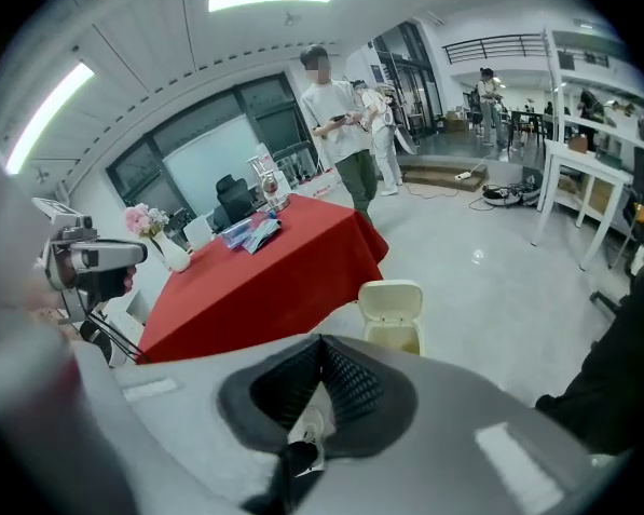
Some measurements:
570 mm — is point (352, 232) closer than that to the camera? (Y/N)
Y
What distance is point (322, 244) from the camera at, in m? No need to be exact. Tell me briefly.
The estimated depth of point (322, 244) from the camera is 0.40 m.
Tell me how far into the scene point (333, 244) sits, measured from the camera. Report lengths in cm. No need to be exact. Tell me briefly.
Point (333, 244) lies at roughly 41 cm from the camera.
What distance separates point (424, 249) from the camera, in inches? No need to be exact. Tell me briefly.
The distance from the camera to point (424, 249) is 49 in.
